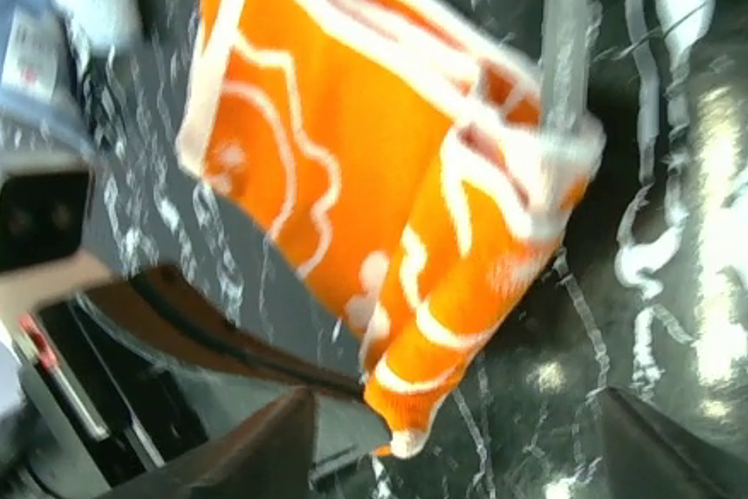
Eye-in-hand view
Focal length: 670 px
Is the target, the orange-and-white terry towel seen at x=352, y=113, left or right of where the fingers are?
Left.

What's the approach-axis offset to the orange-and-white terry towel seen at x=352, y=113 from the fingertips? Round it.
0.16 m.

